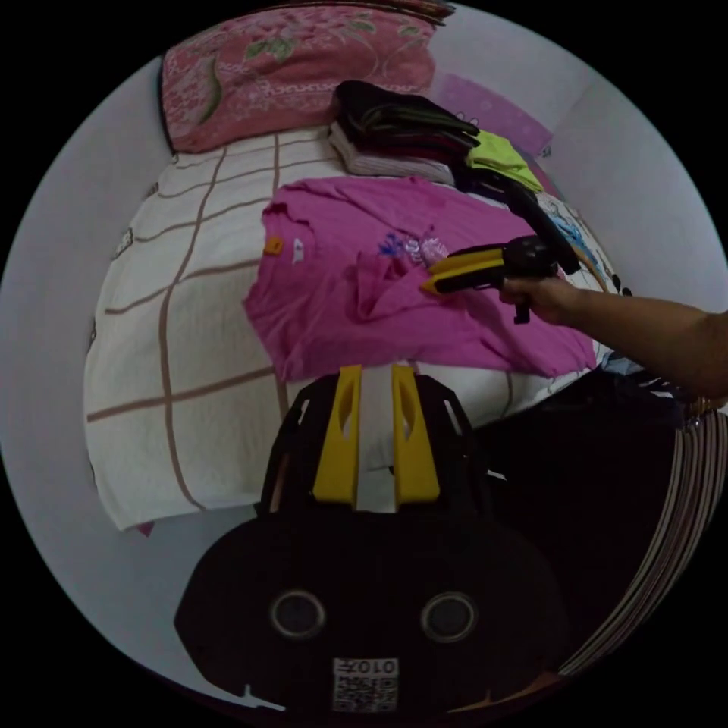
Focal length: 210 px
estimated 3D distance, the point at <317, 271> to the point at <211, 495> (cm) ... 38.0
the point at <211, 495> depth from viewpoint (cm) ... 22.6
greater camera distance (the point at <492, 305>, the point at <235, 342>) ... point at <492, 305>
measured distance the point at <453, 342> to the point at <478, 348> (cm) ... 5.1
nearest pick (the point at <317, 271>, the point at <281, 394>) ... point at <281, 394>
